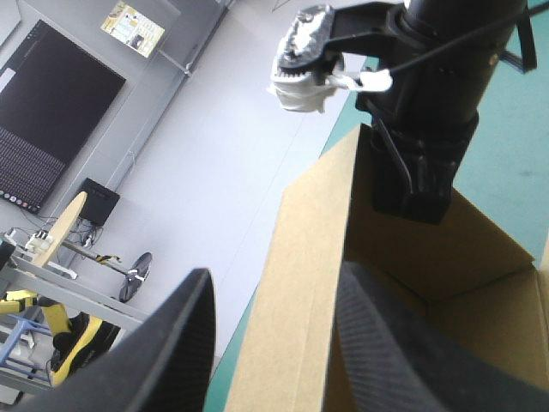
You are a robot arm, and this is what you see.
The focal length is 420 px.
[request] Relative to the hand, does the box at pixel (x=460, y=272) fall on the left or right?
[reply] Right.
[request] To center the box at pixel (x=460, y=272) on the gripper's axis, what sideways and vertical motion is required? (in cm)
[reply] Right: 15.7 cm, then down: 12.2 cm.
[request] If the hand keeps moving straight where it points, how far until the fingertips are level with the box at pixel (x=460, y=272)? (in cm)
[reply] Approx. 20.4 cm.
